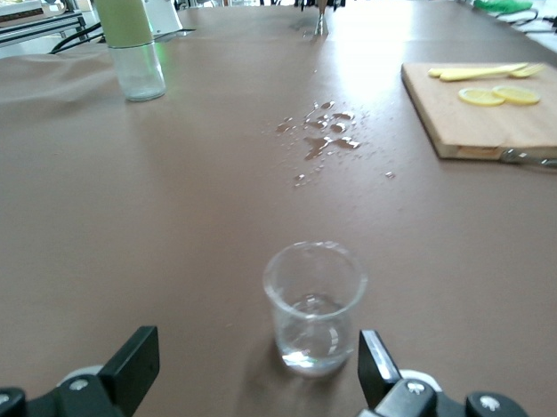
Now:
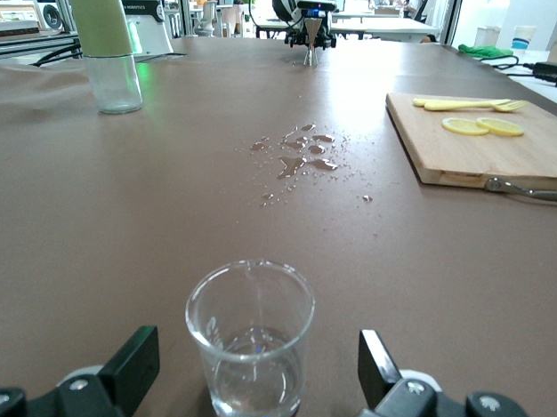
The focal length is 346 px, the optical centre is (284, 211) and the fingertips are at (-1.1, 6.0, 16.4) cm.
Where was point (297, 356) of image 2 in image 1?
[349, 316]
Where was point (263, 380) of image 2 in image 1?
[317, 336]
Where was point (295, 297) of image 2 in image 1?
[345, 271]
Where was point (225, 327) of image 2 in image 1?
[290, 293]
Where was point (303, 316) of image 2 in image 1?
[352, 286]
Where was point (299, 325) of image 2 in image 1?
[348, 294]
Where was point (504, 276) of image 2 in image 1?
[519, 243]
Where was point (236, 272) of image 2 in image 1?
[296, 252]
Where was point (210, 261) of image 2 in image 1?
[254, 243]
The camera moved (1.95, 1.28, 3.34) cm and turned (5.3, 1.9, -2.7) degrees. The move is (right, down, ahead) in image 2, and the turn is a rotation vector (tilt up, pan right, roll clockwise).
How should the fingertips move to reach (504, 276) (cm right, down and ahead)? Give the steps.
Match in image 1: (519, 243)
Lens distortion: small
With the camera's turn undone = (519, 243) rotated by (-5.3, -1.9, 2.7) degrees = (503, 285)
Parallax in y = 285 - 276 = 9 px, too small to triangulate
Depth by eye ≈ 23.2 cm
Right of the camera ≈ 14.9 cm
Down from the camera ≈ 4.5 cm
Offset = (right, down, depth) - fingertips = (14.9, 4.5, 23.2) - (-1.1, 6.0, 16.4) = (16.0, -1.5, 6.8) cm
Between the fingers? no
